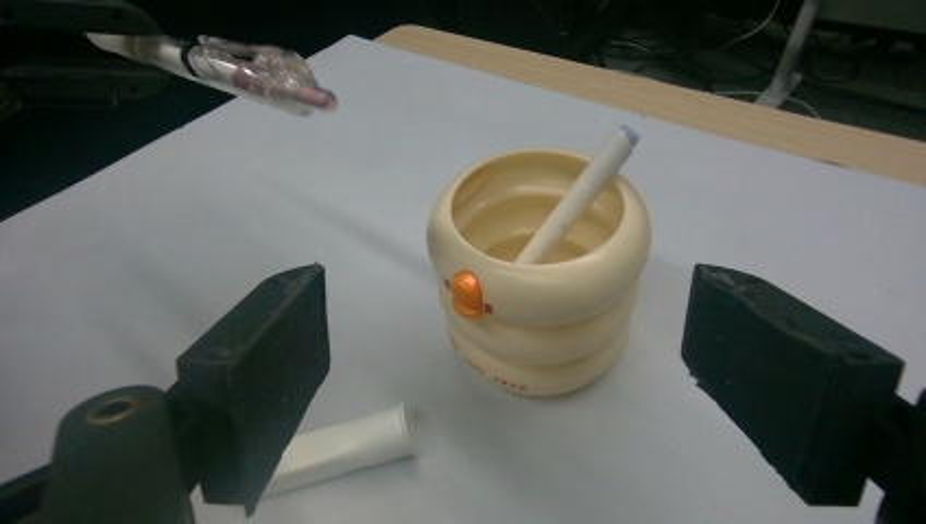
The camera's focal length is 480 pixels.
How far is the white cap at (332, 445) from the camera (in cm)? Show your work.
Physical size ≈ 2.4 cm
Opposite edges: (327, 426), (341, 474)
Size in the image = √((341 - 327)² + (474 - 426)²) = 50 px
Distance = focal length · physical size / size in the image = 480 · 2.4 / 50 = 23.0 cm
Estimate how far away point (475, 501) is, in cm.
22.5
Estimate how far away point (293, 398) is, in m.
0.08
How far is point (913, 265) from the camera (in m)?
0.28
